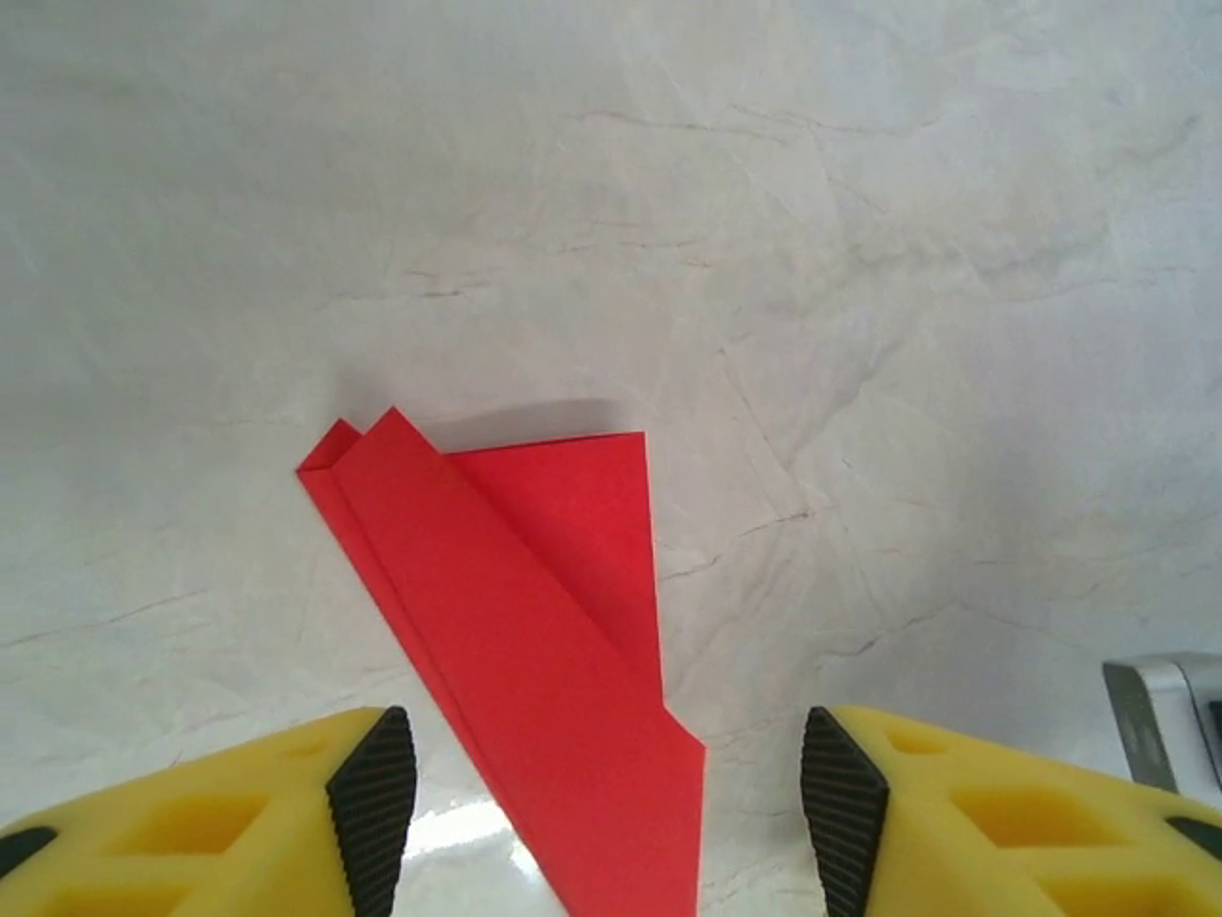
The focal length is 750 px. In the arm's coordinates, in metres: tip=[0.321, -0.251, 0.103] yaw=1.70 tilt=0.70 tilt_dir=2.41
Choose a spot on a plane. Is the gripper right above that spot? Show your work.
Plane: at (554, 631)
Spot straight below the gripper: (394, 615)
Error right in the picture ≈ 0.036 m
Error up in the picture ≈ -0.008 m
Picture right, in the arm's axes = (cos(yaw), sin(yaw)) = (cos(1.70), sin(1.70)) = (-0.129, 0.992)
Picture up, in the arm's axes = (-sin(yaw), cos(yaw)) = (-0.992, -0.129)
Move = error right · picture right + error up · picture up = 0.036 · (-0.129, 0.992) + (-0.008) · (-0.992, -0.129) = (0.003, 0.037) m
Target = tip + move = (0.321, -0.251) + (0.003, 0.037) = (0.324, -0.214) m
Distance to move = √(0.003² + 0.037²) = 0.037 m
Lined up (within 0.02 m)? 0.037 ≥ 0.02, so no
